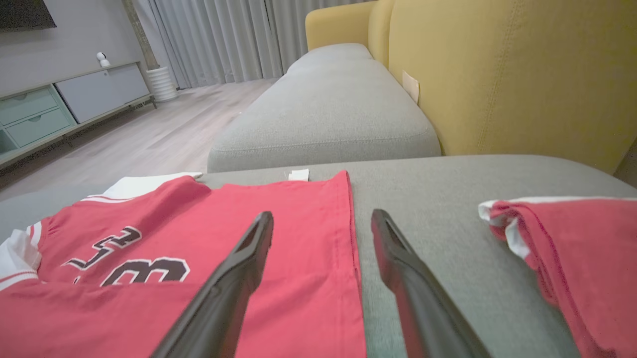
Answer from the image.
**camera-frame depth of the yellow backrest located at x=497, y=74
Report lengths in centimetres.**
38.5 cm

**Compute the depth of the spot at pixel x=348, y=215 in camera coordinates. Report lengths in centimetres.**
24.3 cm

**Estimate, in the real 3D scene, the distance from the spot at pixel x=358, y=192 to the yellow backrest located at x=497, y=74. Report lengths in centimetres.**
32.6 cm

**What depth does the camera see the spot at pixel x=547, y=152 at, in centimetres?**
42.2 cm

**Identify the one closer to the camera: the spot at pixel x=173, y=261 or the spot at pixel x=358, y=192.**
The spot at pixel x=173, y=261

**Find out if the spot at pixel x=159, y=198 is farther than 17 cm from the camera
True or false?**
True

